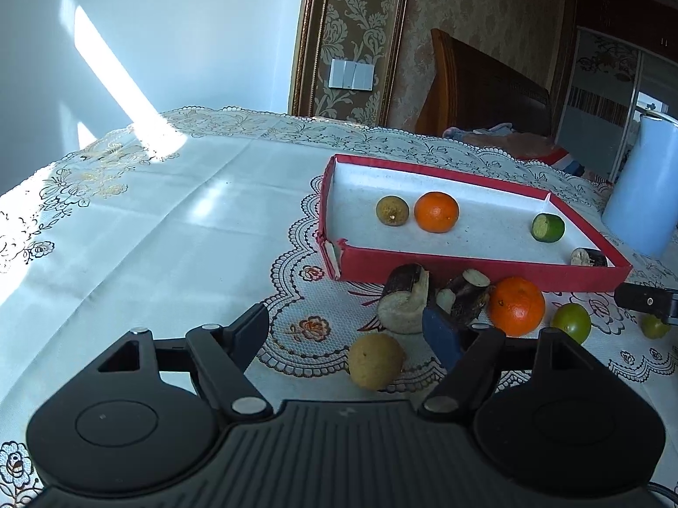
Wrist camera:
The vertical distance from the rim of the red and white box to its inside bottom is 3.3 cm.
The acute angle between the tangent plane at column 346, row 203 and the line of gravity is 89 degrees.
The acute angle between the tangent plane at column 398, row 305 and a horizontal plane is 64 degrees.
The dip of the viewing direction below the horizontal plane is 34 degrees.
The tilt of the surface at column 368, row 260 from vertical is 10 degrees.
